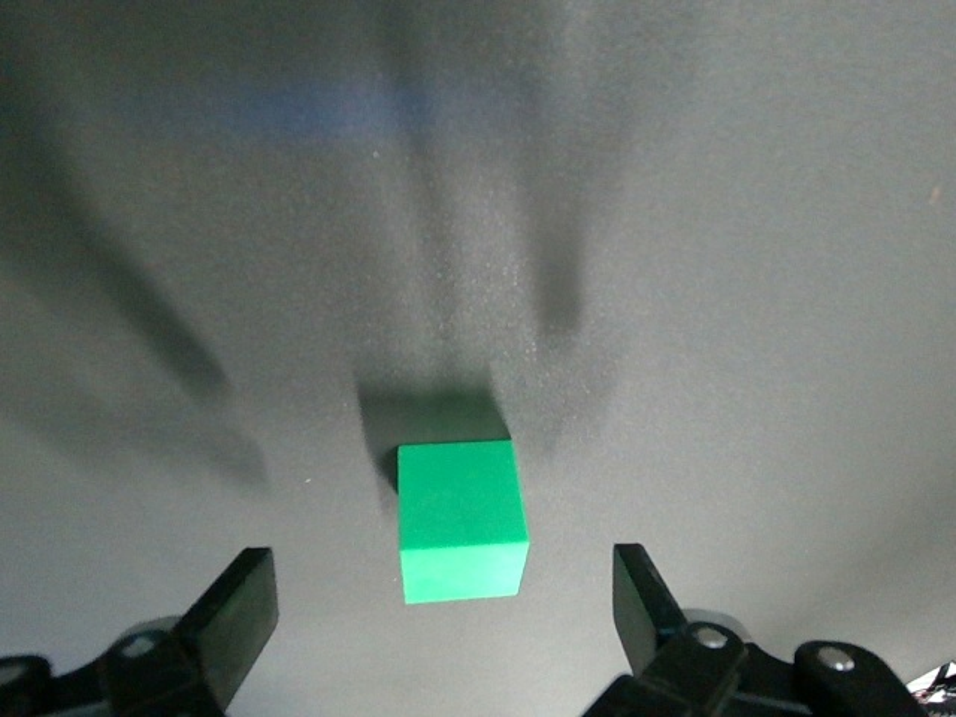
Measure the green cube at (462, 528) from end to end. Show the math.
Real size: about 4.6 cm
Endpoints: (456, 443), (467, 598)
Apparent size = sqrt((467 - 456)^2 + (598 - 443)^2) = 155 px
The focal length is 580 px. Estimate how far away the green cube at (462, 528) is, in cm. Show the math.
Distance = focal length * real size / apparent size = 580 * 4.6 / 155 = 17.2 cm
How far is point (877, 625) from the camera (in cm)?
35.8
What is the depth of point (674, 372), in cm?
16.2
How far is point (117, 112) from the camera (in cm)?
9.7
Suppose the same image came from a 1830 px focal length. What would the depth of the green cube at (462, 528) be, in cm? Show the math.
Distance = focal length * real size / apparent size = 1830 * 4.6 / 155 = 54.3 cm
